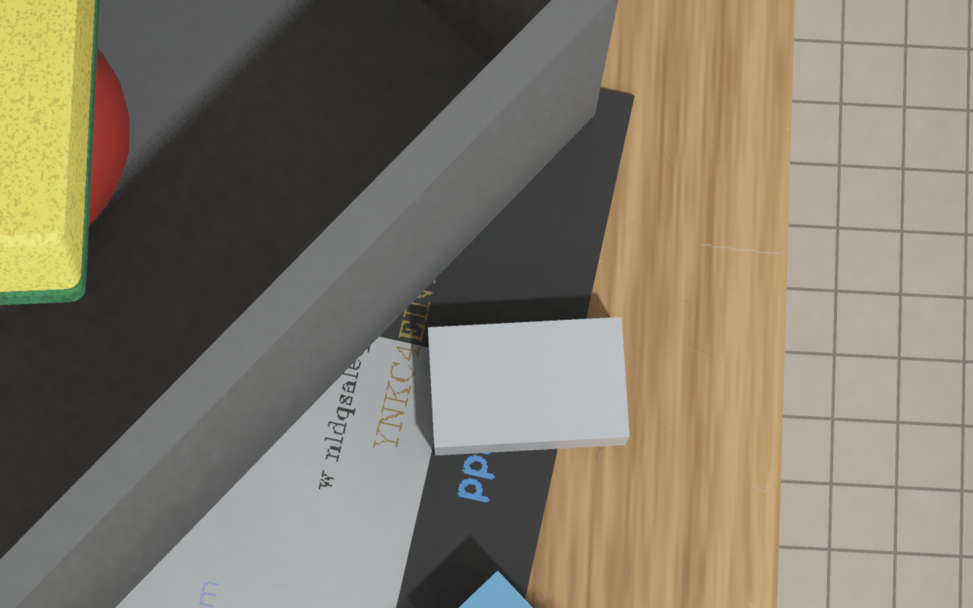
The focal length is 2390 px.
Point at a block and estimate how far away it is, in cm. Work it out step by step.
Location: (528, 386)
Edge pixels: (432, 391), (624, 381)
Apparent size = √((624 - 432)² + (391 - 381)²) = 192 px
Physical size ≈ 5.5 cm
Depth = focal length · physical size / apparent size = 2390 · 5.5 / 192 = 68.5 cm
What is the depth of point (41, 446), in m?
0.691
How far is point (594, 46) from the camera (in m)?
0.626
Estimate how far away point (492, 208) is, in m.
0.692
